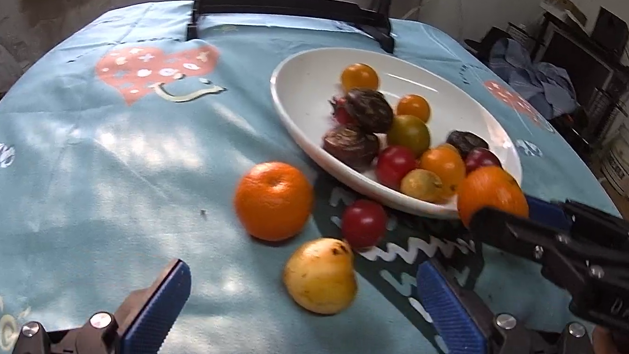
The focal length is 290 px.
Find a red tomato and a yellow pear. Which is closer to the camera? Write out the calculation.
Red tomato: at (363, 223), depth ≈ 16.9 cm
Yellow pear: at (321, 274), depth ≈ 13.0 cm
Comparison: 13.0 < 16.9
Closer to the camera: yellow pear
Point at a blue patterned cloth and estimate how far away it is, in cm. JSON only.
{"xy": [69, 173], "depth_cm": 16.8}
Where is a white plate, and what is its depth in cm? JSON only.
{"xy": [303, 79], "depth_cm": 28.5}
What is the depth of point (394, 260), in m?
0.175
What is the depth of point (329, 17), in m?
0.477
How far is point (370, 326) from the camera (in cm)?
14.1
